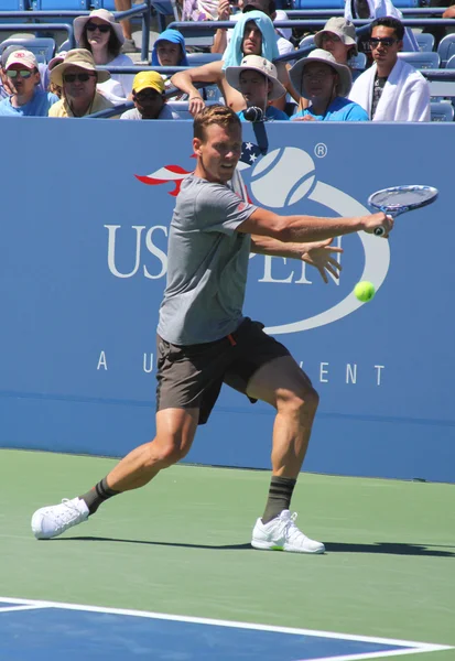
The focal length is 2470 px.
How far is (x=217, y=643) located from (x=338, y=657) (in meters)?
0.46

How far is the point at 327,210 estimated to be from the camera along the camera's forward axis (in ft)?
48.5

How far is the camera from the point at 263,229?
1023cm

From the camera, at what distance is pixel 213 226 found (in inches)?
412

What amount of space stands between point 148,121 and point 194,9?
868 cm

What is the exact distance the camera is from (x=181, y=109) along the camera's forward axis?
59.6ft

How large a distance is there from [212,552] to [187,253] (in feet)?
4.26

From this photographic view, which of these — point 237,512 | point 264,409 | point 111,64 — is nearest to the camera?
point 237,512

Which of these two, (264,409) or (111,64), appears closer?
(264,409)

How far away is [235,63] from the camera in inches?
657

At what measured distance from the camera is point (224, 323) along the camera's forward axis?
10.9 metres

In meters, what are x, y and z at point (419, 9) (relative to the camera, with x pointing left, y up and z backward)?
(-1.70, 2.86, -21.94)

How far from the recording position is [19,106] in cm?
1781

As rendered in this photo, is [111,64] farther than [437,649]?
Yes

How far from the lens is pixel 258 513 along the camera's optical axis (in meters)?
12.7

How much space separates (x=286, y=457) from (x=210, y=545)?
519mm

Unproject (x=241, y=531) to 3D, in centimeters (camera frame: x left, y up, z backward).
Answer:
(-7, -96, -1176)

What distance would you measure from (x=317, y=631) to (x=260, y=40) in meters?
9.50

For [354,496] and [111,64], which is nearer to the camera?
[354,496]

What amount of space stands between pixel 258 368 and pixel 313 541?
2.72ft

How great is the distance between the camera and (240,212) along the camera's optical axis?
405 inches

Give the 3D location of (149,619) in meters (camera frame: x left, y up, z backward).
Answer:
(0.25, -0.94, -8.02)

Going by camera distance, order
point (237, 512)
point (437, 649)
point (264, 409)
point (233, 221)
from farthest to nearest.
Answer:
point (264, 409) > point (237, 512) > point (233, 221) > point (437, 649)
